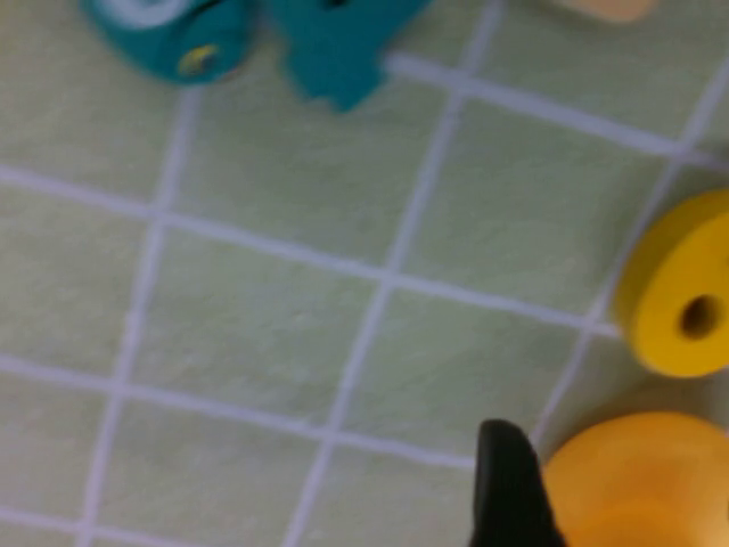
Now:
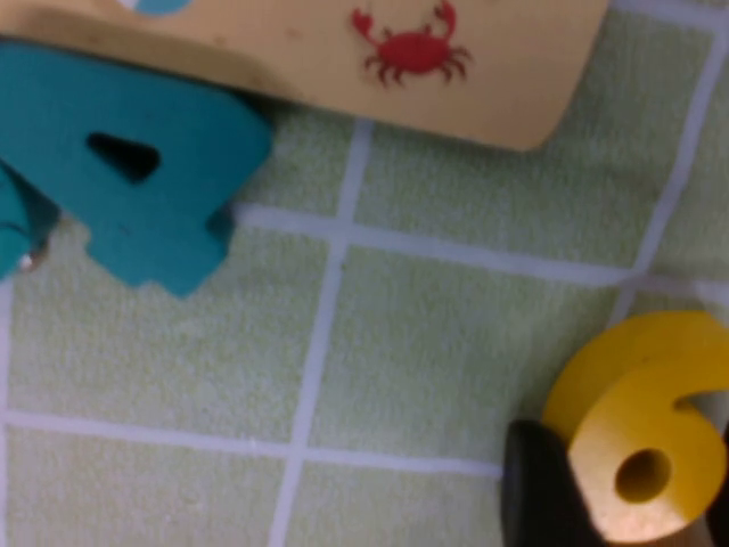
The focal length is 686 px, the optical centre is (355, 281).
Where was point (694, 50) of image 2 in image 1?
out of view
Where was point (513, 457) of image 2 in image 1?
on the gripper
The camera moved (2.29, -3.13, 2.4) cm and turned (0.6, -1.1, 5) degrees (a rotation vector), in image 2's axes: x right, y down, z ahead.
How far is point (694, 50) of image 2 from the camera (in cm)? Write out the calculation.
In image 1: out of view, so can't triangulate
Estimated depth ≈ 10.8 cm
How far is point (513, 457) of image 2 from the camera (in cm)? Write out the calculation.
In image 1: it moves with the camera, so can't triangulate
Estimated depth ≈ 10.1 cm
